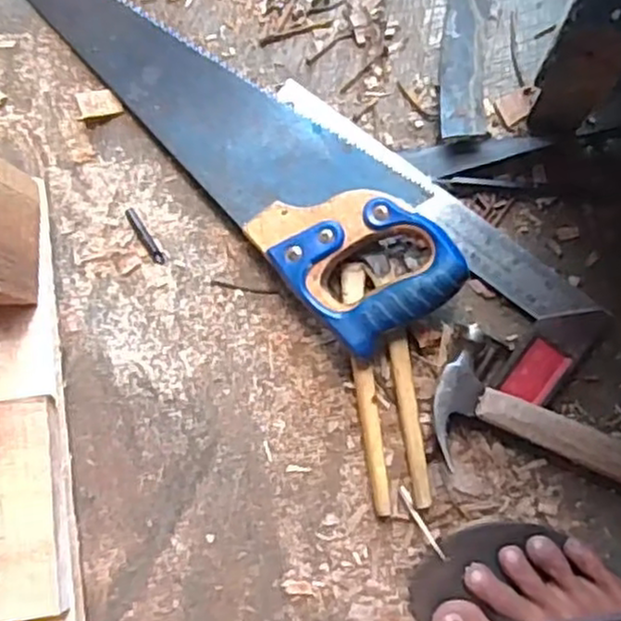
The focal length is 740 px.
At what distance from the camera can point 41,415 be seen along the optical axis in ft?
1.75

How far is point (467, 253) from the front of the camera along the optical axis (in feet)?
1.80

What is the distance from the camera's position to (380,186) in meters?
0.53

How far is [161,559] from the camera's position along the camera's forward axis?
566 mm

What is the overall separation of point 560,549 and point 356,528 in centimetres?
14.2

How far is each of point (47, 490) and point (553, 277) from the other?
1.282 feet

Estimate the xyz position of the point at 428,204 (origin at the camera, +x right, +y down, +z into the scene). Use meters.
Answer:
(0.089, -0.081, 0.550)

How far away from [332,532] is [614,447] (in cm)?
20.9

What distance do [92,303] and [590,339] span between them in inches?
14.84

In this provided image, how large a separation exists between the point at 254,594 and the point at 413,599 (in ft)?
0.38

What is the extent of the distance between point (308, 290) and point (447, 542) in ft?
0.67

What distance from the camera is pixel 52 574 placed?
1.720 feet

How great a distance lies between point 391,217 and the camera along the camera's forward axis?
0.52 metres

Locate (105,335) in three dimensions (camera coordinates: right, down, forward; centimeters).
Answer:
(-15.7, 1.7, 57.7)

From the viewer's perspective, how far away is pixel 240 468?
1.847ft

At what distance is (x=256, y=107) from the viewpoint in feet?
1.81

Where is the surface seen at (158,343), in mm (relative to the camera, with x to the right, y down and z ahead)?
(-116, 24, 574)

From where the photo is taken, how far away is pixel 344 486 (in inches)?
21.86
